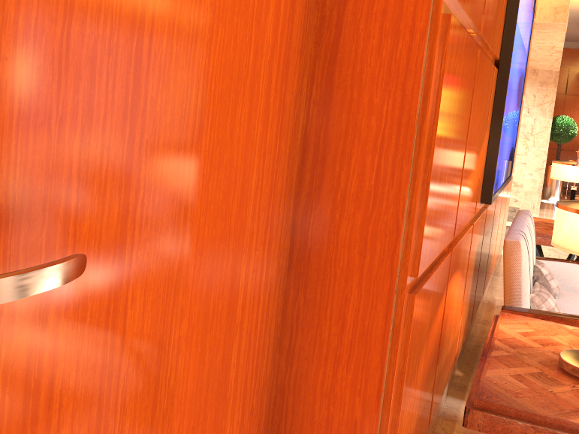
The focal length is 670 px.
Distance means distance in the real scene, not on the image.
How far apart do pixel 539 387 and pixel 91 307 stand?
195cm

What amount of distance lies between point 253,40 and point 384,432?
3.87ft

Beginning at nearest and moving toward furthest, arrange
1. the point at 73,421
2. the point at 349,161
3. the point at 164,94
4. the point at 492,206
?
the point at 73,421 < the point at 164,94 < the point at 349,161 < the point at 492,206

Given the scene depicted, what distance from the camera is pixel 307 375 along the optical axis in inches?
79.1

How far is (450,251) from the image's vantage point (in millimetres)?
2632

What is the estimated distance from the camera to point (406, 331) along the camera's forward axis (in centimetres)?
196

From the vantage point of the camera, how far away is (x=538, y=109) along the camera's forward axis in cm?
1311

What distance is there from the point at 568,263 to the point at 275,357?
377cm

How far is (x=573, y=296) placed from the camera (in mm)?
4847

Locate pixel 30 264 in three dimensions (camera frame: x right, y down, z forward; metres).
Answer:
(-0.37, 0.07, 0.96)

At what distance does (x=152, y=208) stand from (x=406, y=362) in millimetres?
1042

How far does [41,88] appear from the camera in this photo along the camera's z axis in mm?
916

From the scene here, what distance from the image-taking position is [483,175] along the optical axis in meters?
3.52

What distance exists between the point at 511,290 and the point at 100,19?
3.21 meters

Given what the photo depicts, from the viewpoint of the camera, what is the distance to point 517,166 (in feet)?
43.9

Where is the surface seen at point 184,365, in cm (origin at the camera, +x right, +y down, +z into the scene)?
(-23, 32, 147)

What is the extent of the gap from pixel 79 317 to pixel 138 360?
0.23m

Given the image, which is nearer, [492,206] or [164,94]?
[164,94]

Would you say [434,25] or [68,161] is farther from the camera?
[434,25]

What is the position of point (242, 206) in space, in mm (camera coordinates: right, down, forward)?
(-113, -27, 1621)

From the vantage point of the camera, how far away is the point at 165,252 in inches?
51.7

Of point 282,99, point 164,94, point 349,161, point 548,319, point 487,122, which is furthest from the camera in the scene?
point 548,319

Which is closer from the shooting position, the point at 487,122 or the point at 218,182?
the point at 218,182
